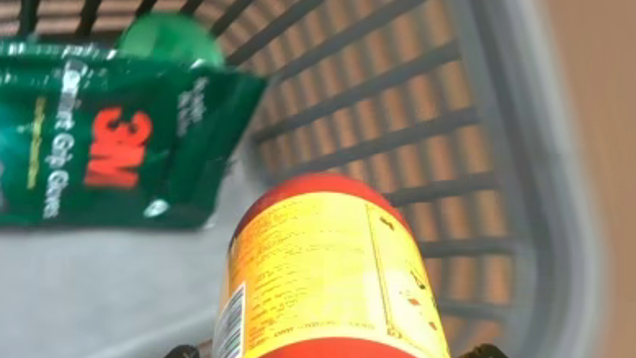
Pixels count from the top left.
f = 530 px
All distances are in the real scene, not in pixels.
Judging from the image, how far is point (118, 195) from point (506, 295)? -> Close to 23.7 centimeters.
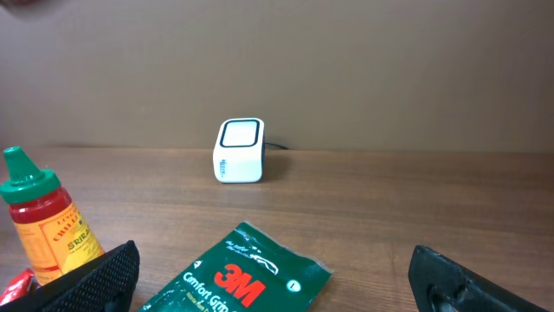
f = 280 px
Judging from the image, how far is point (80, 80) from point (331, 172)? -> Close to 63.3 centimeters.
